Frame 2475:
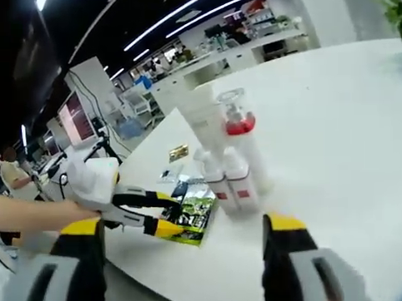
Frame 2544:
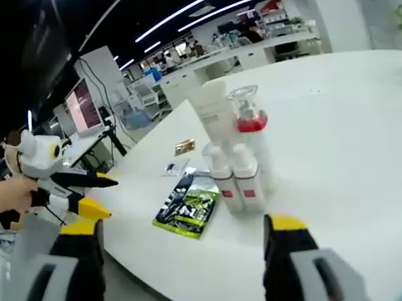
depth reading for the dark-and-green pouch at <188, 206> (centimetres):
30.9
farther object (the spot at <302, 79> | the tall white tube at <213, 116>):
spot at <302, 79>
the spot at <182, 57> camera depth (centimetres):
470.8
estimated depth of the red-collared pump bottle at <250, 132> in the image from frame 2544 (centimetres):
21.1
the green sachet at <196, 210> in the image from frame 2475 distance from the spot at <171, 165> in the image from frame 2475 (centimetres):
20.3
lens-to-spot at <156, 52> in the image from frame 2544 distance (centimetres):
476.8
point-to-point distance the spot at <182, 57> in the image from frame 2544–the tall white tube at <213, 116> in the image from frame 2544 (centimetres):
528.0
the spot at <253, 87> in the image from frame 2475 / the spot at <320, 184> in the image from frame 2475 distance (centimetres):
56.3
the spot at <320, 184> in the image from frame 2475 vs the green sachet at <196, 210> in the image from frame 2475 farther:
green sachet at <196, 210> in the image from frame 2475
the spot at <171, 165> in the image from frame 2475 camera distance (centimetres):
48.0
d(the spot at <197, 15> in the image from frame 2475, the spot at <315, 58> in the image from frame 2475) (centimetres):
511.3
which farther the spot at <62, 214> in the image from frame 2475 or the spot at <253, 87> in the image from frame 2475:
spot at <253, 87> in the image from frame 2475
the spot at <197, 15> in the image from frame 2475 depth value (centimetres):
415.3
